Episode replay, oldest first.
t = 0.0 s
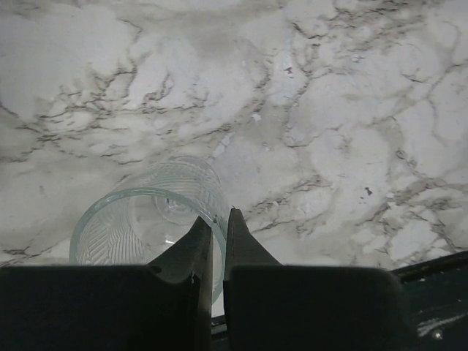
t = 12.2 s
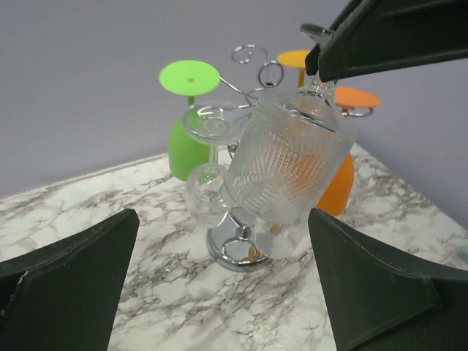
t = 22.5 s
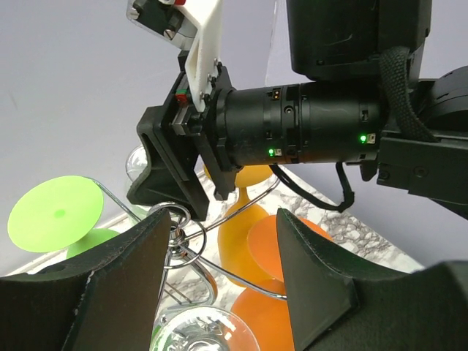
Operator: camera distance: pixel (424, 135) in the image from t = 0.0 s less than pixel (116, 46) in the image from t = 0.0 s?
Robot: no
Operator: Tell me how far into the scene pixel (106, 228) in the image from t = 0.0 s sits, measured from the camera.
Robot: 153 mm.
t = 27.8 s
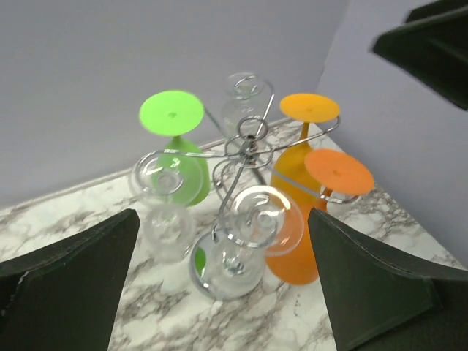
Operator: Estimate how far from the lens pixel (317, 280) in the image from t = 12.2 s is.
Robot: 543 mm.
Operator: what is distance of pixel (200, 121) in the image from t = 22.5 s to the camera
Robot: The depth is 176 mm.
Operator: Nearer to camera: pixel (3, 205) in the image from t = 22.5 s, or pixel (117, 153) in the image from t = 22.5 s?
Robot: Pixel (3, 205) in the image from t = 22.5 s, it seems.
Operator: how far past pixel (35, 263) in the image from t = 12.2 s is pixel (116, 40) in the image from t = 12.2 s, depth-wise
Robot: Depth difference is 448 mm.
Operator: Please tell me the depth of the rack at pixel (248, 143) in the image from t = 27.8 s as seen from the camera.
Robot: 321 mm or so.
